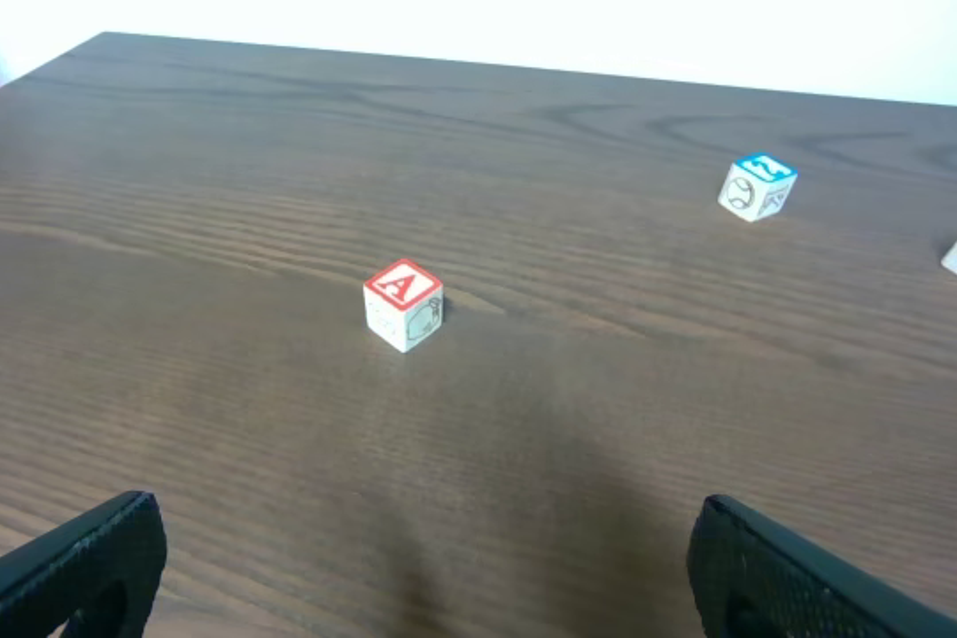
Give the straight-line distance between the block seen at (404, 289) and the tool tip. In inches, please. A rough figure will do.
approximately 8 in

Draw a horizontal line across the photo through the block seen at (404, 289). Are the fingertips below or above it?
below

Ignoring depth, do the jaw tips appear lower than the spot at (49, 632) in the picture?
no

